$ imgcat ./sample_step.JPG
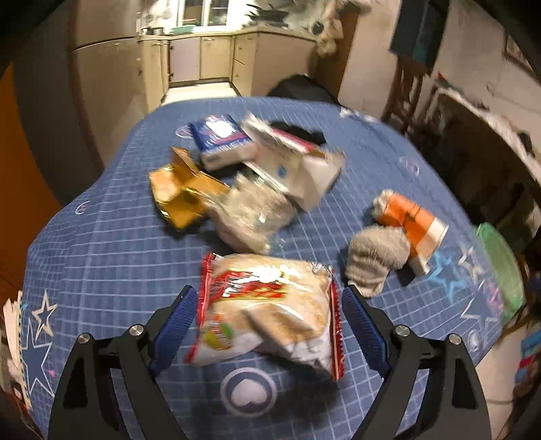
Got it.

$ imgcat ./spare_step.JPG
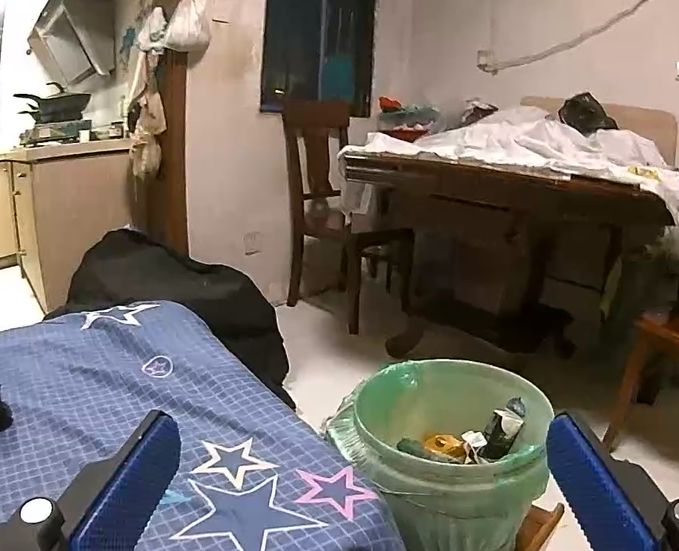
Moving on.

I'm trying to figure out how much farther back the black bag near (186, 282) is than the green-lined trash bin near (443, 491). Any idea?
1107 millimetres.
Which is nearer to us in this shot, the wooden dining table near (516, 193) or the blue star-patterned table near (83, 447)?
The blue star-patterned table.
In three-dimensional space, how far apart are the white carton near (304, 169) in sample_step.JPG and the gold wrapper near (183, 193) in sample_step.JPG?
109 millimetres.
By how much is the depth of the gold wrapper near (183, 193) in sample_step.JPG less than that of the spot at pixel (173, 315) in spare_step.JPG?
500 millimetres.
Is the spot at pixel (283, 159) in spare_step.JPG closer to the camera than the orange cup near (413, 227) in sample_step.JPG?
No.
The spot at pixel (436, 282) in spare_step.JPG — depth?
2116 millimetres.
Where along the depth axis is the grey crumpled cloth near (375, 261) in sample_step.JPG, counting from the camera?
162 millimetres.
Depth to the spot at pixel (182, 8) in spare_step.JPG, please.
1427 millimetres.
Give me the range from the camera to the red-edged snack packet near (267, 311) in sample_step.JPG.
112 millimetres.
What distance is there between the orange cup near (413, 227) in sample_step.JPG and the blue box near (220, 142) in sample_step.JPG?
221 millimetres.
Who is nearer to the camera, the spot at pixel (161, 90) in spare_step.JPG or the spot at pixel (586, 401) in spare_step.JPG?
The spot at pixel (586, 401) in spare_step.JPG.
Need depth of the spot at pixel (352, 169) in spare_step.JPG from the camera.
1253 millimetres.
